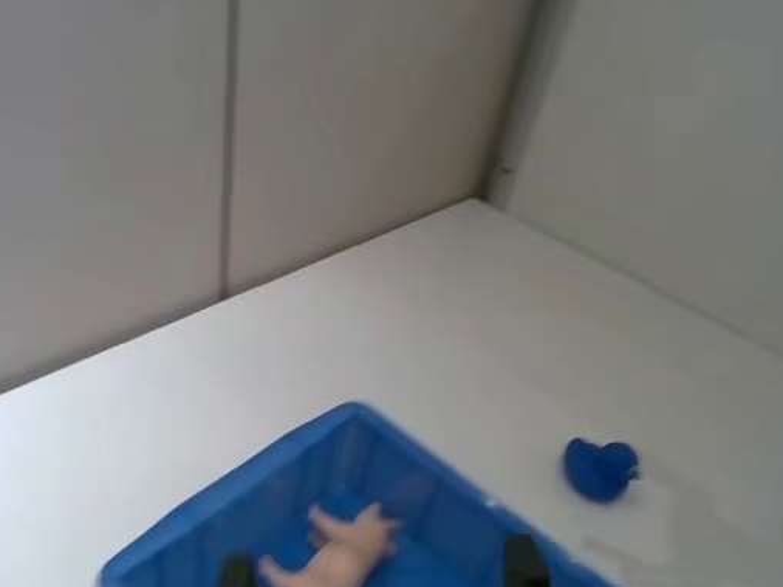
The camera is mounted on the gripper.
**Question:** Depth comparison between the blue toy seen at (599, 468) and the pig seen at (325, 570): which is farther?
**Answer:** The blue toy.

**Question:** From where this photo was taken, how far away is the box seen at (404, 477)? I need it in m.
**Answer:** About 0.357 m.

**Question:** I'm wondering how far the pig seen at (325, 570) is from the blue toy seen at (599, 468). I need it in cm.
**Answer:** About 21.7 cm.

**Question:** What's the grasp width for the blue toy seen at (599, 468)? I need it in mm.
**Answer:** About 49 mm.

